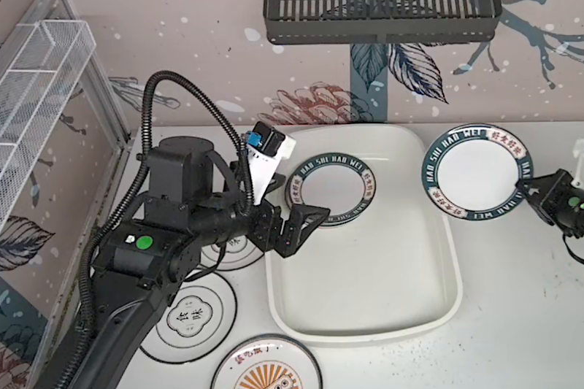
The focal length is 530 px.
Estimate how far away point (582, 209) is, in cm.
72.6
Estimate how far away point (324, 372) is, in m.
0.870
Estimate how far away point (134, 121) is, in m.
1.255
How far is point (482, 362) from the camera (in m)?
0.892
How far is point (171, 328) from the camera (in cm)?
93.0
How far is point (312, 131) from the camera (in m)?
1.115
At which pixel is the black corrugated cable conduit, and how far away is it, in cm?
(67, 347), 44.8 cm
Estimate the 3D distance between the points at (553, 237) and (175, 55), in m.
0.857
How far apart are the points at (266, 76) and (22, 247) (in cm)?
57.3
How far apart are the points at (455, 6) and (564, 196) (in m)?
0.405
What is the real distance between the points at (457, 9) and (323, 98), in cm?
39.3
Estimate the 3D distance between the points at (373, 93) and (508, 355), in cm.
62.0
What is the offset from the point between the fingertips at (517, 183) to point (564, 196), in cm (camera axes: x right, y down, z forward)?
3.3, 1.7, -10.5
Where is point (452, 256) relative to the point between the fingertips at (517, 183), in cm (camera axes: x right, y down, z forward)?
-9.4, 12.7, 5.6
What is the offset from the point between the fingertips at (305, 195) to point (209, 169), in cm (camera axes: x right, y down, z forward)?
-9.1, -3.3, -15.7
